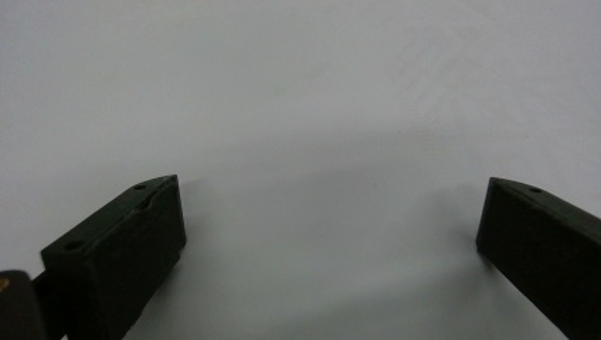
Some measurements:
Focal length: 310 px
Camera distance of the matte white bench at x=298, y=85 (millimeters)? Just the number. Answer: 137
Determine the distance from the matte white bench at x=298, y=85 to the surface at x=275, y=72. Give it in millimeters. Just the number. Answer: 13
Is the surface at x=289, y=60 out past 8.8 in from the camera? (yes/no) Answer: no
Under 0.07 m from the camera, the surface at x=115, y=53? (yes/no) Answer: no
